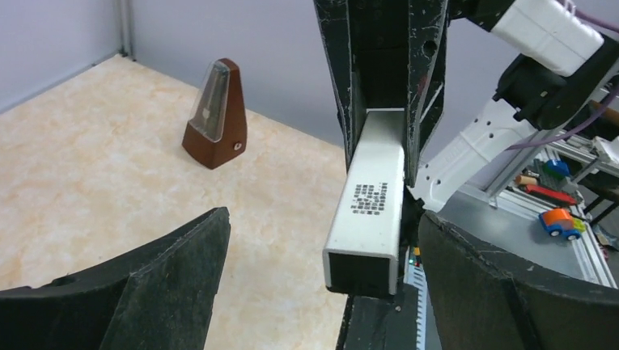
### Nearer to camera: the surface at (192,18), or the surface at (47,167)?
surface at (47,167)

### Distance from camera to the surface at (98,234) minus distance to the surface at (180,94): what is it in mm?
-294

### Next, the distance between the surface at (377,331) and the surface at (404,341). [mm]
46

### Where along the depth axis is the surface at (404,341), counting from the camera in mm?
544

